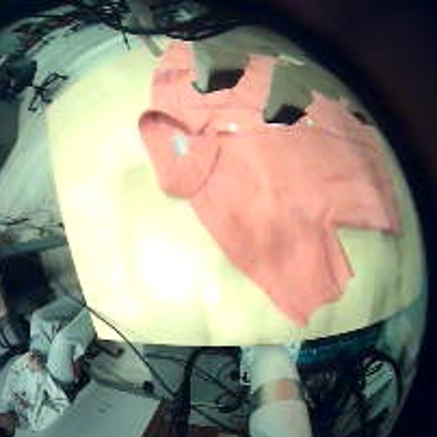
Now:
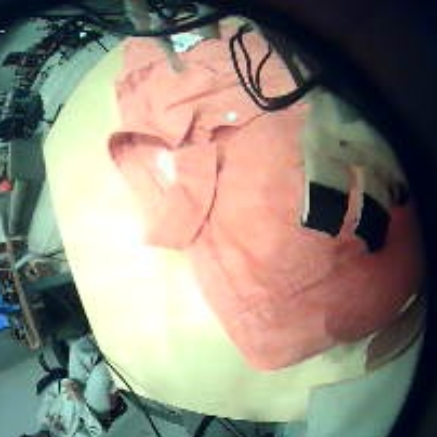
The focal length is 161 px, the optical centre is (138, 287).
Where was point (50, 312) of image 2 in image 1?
[8, 284]
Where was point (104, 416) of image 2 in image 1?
[69, 386]
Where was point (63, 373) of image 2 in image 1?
[22, 348]
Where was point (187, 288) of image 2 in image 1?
[183, 231]
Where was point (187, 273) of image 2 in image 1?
[184, 220]
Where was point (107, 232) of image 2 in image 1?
[115, 185]
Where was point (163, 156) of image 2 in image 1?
[179, 137]
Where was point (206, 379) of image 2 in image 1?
[192, 307]
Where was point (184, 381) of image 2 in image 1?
[172, 313]
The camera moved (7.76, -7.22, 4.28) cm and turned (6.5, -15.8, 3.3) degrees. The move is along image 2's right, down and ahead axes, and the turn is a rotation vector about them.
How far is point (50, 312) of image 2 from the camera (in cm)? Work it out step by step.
Match in image 1: (8, 284)
Lens distortion: too large to triangulate
Depth: about 183.3 cm
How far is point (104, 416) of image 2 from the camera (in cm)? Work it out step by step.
Match in image 1: (69, 386)
Lens distortion: too large to triangulate
Depth: about 99.8 cm
